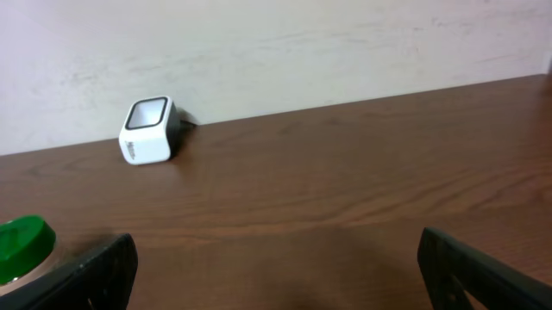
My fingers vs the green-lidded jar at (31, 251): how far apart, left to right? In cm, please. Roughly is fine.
Left 21 cm.

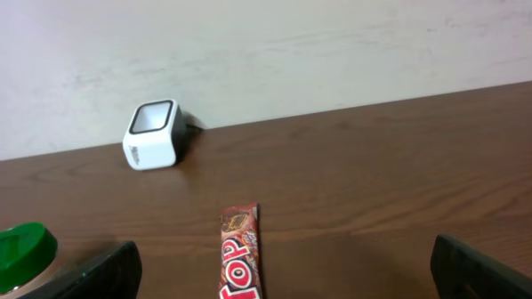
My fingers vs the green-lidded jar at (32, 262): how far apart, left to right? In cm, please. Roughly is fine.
Left 21 cm.

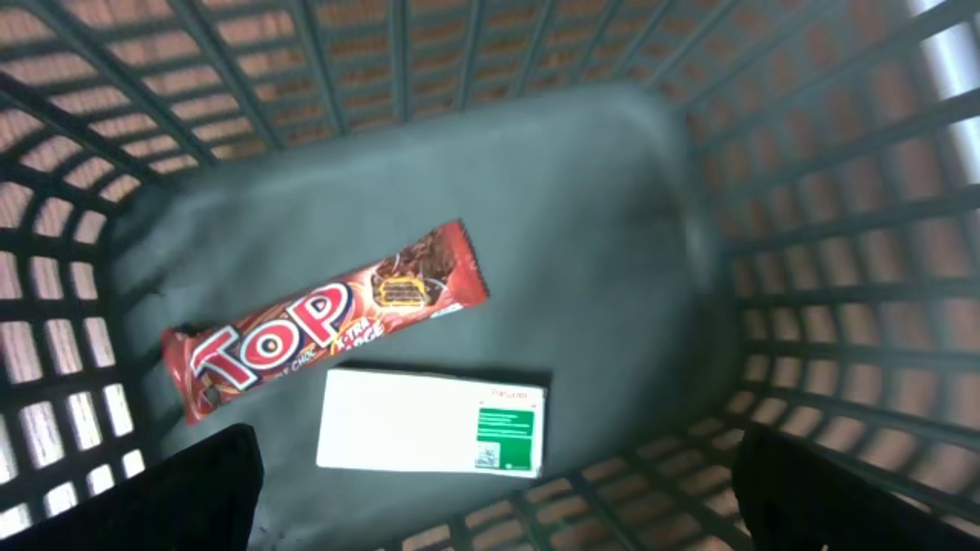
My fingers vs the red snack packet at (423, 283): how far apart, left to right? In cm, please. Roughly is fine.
Left 4 cm.

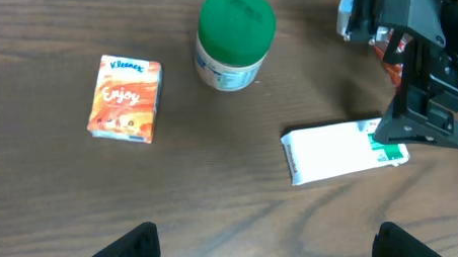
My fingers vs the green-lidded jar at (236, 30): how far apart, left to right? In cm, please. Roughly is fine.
Left 2 cm.

